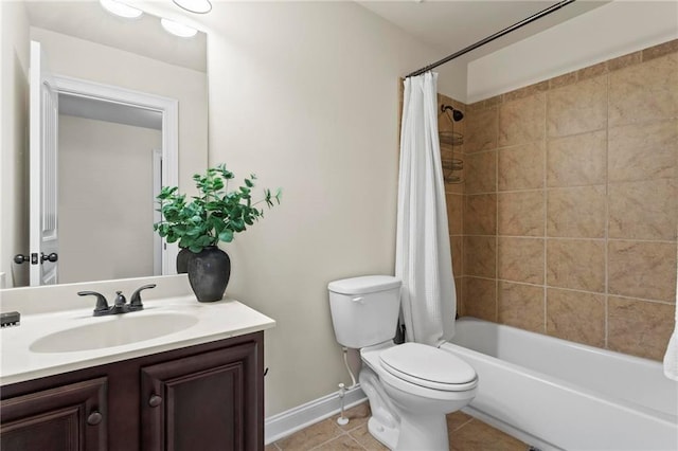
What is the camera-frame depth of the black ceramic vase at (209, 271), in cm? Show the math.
Opposite edges: (209, 246), (209, 302)
Real size parallel to the image plane ≈ 22.7 cm
Size in the image = 302 - 246 = 56 px
Focal length ≈ 330 px
Depth = focal length · real size / size in the image = 330 · 22.7 / 56 = 133.8 cm
